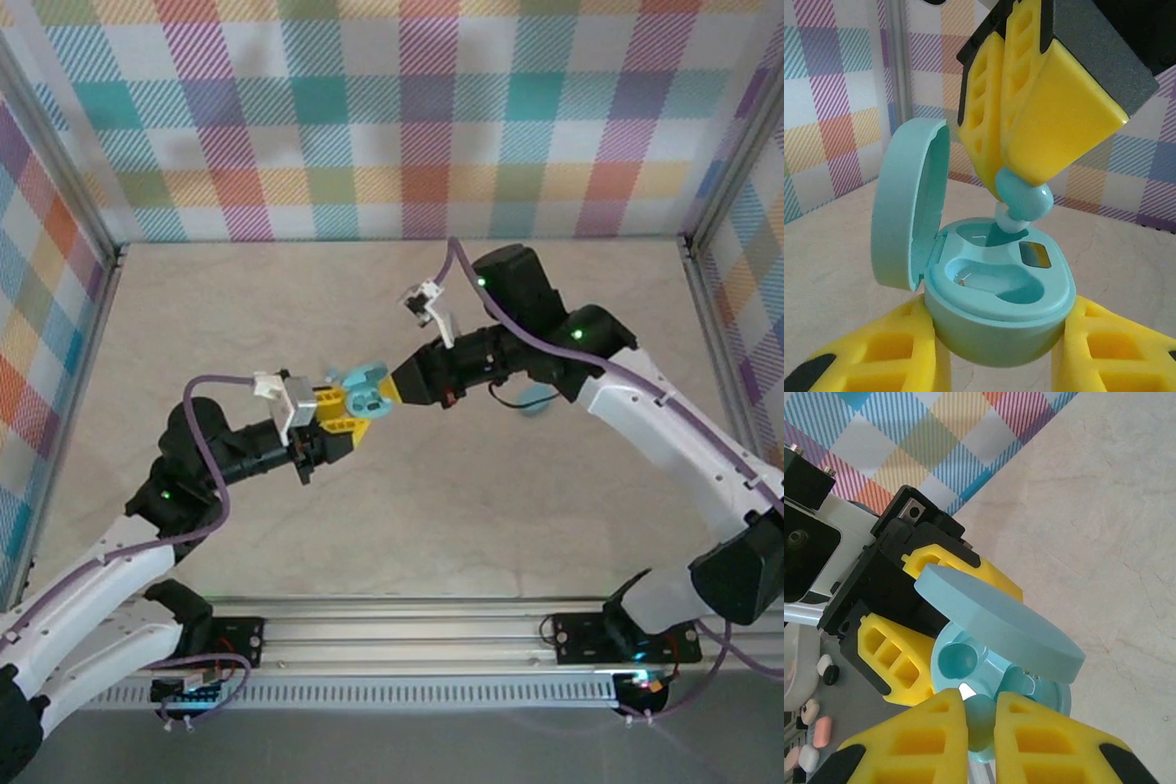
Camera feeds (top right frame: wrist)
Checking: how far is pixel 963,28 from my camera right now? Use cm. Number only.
74.3
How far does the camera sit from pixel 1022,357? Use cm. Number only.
7.1
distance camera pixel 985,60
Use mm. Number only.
126
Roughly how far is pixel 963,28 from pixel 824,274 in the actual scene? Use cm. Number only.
59.8
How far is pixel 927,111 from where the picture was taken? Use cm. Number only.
87.9
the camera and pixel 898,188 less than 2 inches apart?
no
